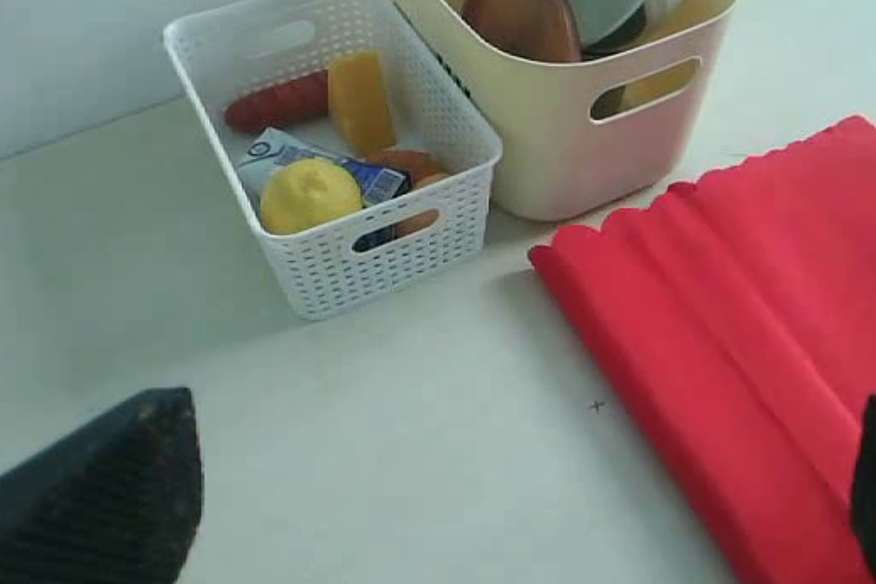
- Is the separation between the red cloth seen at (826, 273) and the tool tip below 13 inches?
= No.
